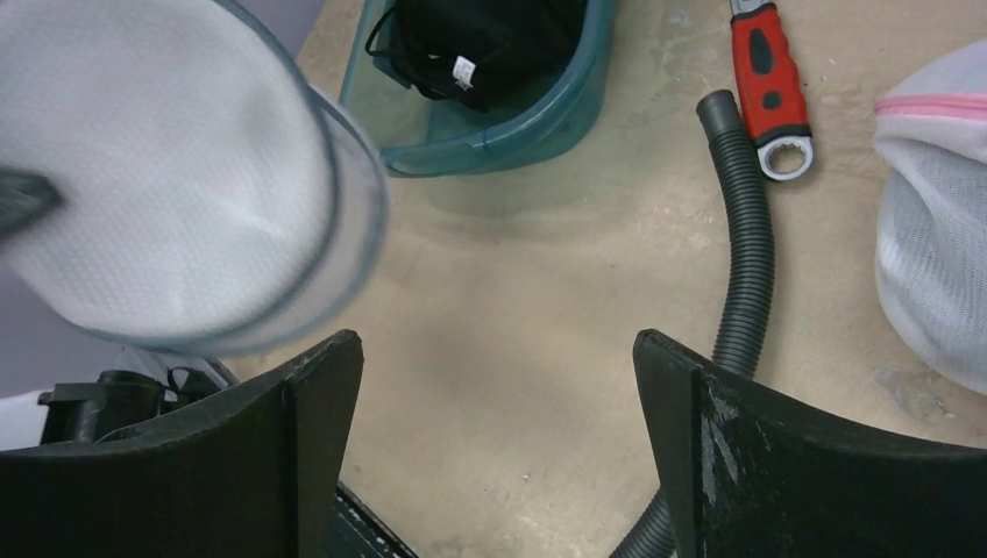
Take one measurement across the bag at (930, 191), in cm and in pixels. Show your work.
Real size ≈ 12.9 cm
Endpoints: (930, 65), (930, 365)
Size in the image = 365 − 65 = 300 px
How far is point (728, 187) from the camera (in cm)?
31.5
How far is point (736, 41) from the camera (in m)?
0.346
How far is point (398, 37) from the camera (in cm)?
44.4
